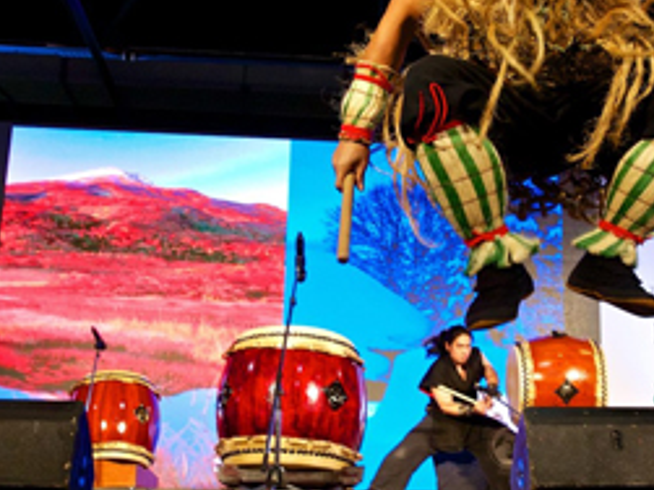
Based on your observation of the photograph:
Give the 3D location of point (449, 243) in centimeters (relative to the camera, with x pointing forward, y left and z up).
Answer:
(760, -97, 1)

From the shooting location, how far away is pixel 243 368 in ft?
12.2

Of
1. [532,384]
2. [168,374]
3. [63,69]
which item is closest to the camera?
[532,384]

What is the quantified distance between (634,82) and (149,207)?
6.21 meters

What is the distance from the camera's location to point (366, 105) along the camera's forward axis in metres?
1.94

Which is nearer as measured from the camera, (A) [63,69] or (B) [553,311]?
(B) [553,311]

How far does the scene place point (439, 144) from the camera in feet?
5.76

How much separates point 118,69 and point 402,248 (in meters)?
3.43

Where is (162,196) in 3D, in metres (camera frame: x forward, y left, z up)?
(7.73, 1.24, 0.37)

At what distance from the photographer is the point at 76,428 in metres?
1.92

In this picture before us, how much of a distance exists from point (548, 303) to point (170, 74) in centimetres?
410

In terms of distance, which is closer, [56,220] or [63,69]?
[56,220]

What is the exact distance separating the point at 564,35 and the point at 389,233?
5671 mm

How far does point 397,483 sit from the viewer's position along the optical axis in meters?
5.72

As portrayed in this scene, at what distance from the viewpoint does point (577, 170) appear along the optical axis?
2024mm

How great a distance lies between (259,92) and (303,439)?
19.8ft

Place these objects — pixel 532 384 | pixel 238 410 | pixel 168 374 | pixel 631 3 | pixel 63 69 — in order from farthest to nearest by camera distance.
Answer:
pixel 63 69
pixel 168 374
pixel 532 384
pixel 238 410
pixel 631 3

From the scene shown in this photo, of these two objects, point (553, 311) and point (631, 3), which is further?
point (553, 311)

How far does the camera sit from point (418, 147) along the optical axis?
1793mm

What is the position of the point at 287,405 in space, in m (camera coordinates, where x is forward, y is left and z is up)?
(3.60, 0.13, -0.58)

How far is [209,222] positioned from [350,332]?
1392mm

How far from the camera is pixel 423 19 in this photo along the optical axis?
2021 mm

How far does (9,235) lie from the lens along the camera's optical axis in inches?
302
